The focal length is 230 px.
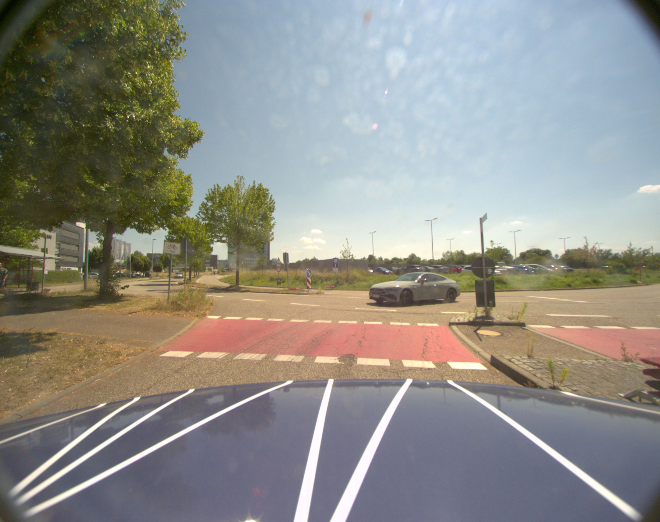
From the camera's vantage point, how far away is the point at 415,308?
947cm

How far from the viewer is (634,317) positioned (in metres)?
7.00

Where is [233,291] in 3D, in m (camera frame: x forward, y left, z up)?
(18.99, 8.03, -2.29)

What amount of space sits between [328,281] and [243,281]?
15.5 metres

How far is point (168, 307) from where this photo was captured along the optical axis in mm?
7967

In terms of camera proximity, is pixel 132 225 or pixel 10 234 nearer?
pixel 132 225

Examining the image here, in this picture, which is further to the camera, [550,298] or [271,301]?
[550,298]

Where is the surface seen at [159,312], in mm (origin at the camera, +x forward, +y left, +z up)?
(7871, 5836, -1657)

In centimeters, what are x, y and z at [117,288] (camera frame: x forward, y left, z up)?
(1079, 995, -114)

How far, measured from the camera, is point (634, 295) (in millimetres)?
13790

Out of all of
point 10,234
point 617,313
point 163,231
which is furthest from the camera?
point 10,234

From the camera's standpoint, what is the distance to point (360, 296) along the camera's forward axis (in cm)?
1559

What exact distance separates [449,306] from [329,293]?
9.90 meters

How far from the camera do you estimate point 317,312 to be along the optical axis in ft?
28.9

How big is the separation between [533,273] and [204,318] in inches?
1299

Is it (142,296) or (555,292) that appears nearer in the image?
(142,296)

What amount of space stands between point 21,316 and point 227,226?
14.0 metres

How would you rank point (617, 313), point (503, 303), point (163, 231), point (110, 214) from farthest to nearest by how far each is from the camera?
point (163, 231), point (503, 303), point (110, 214), point (617, 313)

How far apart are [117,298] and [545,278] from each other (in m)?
32.1

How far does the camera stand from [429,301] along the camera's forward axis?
1022 cm

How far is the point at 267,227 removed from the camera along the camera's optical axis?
20.4m

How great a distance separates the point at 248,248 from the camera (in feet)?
66.2

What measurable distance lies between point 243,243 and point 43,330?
13.1 metres
